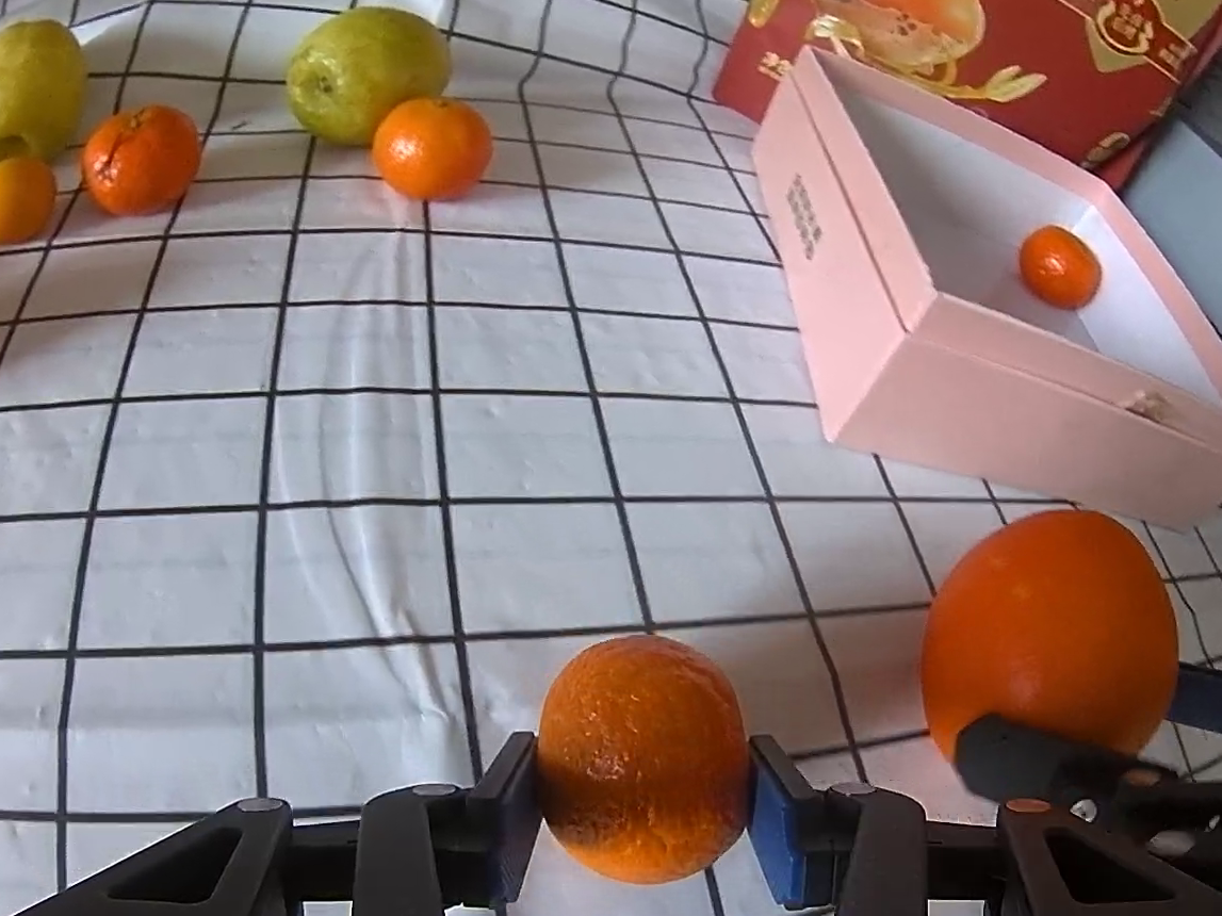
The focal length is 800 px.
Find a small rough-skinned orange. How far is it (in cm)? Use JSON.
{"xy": [642, 757], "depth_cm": 12.4}
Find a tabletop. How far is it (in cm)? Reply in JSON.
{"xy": [209, 457], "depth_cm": 18.7}
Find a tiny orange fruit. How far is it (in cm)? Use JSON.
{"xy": [12, 198], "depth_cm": 18.7}
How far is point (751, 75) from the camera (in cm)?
36.6
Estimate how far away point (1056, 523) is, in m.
0.18
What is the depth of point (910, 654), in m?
0.22
